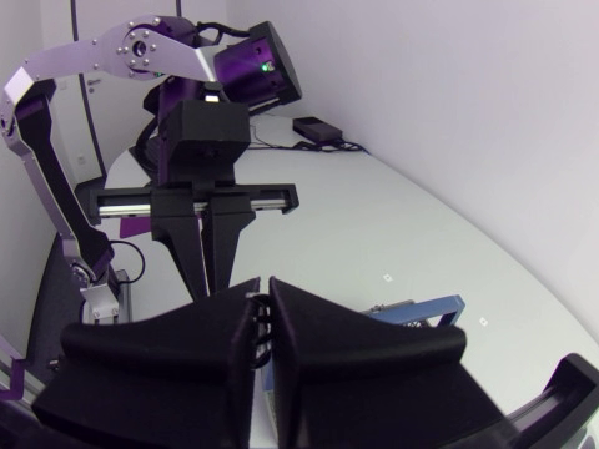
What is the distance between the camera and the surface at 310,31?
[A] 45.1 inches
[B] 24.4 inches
[A]
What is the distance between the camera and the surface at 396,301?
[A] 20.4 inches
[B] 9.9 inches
[A]
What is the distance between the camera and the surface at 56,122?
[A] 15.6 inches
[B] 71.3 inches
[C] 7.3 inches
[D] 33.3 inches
[B]
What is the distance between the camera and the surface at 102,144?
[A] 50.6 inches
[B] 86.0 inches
[B]
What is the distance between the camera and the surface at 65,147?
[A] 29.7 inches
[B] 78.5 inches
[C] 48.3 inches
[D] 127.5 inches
[B]
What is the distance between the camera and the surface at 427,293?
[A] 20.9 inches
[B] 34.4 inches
[A]
